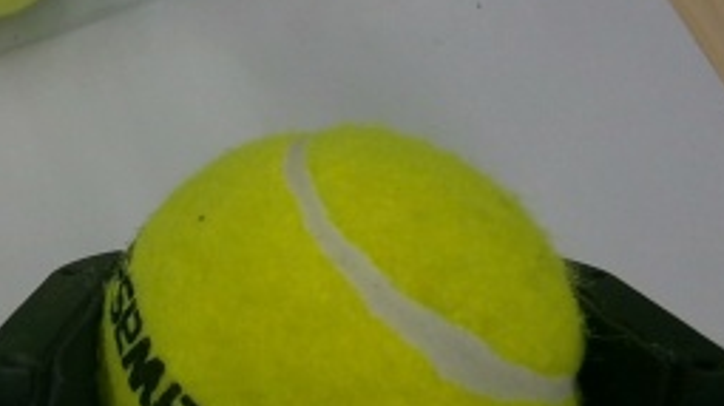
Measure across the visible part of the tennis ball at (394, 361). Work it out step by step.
Physical size ~ 5.6 cm
Edges: (106, 361), (577, 361)
Size in pixels = 577 - 106 = 471 px
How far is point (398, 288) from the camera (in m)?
0.065
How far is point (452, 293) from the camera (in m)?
0.065
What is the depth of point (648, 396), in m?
0.071
